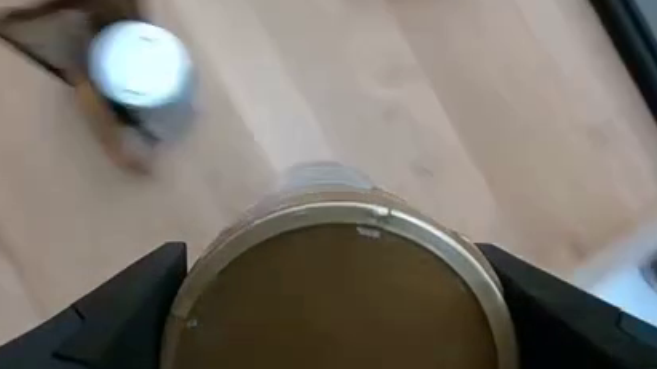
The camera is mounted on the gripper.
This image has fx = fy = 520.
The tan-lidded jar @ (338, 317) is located 3.2 cm from the end effector's fingertips.
